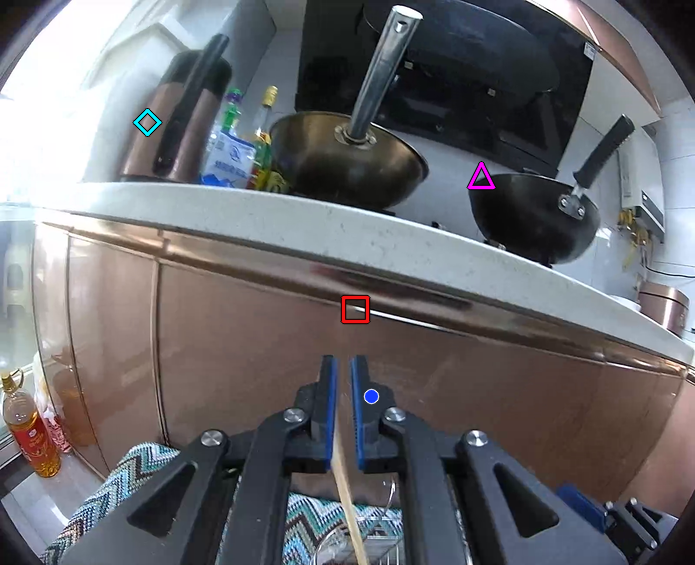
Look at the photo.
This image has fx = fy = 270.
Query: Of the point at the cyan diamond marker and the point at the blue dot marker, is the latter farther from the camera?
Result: No.
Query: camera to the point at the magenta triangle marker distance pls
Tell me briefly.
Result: Approximately 72.8cm.
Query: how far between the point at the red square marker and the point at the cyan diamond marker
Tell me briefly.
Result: About 42.2cm, straight-line.
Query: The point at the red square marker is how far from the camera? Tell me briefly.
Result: Its depth is about 23.0cm.
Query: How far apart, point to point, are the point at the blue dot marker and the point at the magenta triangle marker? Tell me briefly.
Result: 88.0cm or so.
